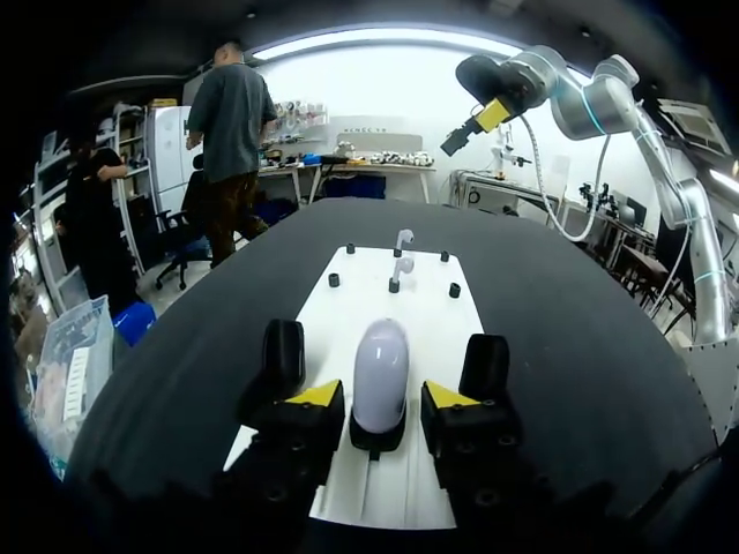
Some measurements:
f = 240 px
point (374, 191) z-depth: 259 cm
less depth (point (345, 376) vs the pale grey earbud case seen at (380, 367)): the pale grey earbud case seen at (380, 367)
point (301, 105) distance from viewpoint: 238 cm
depth to point (565, 170): 202 cm
viewer distance to point (271, 196): 287 cm
spatial distance the pale grey earbud case seen at (380, 367) to point (374, 191): 275 cm
distance from camera to point (377, 427): 10 cm
